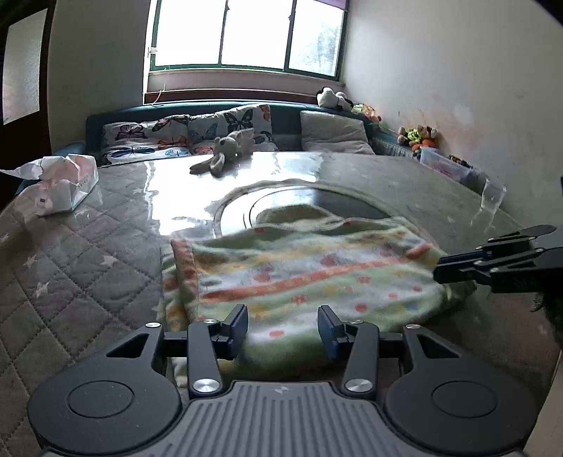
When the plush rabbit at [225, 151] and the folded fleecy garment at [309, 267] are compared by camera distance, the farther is the plush rabbit.
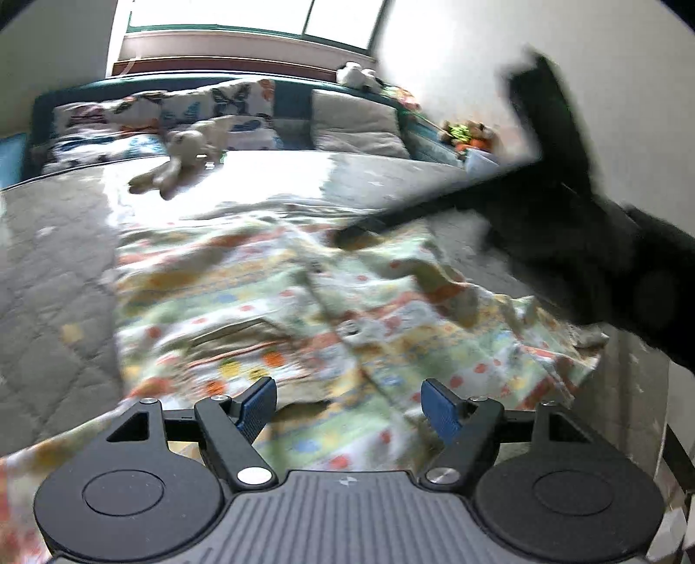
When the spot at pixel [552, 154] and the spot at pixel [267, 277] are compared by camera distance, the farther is the spot at pixel [267, 277].
